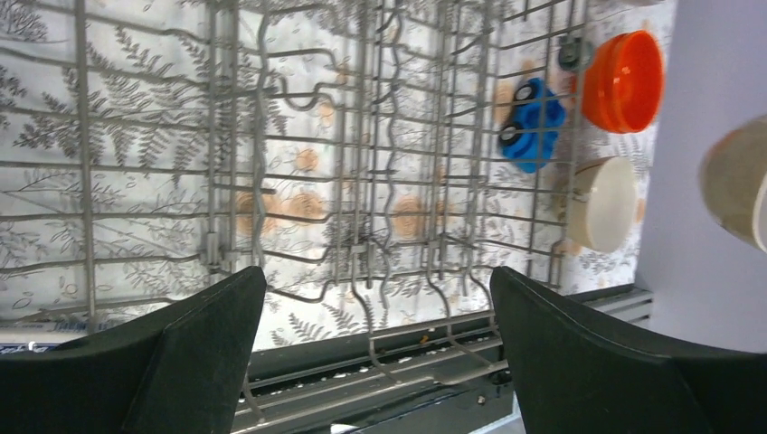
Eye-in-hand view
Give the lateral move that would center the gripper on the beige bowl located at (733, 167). 266 millimetres right
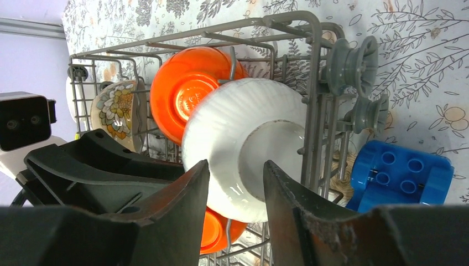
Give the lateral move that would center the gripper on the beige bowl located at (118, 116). 167 millimetres left
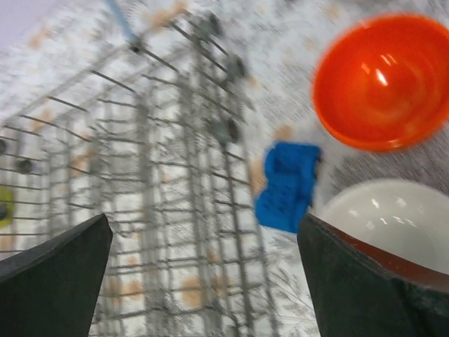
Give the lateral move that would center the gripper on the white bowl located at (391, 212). 155 millimetres right
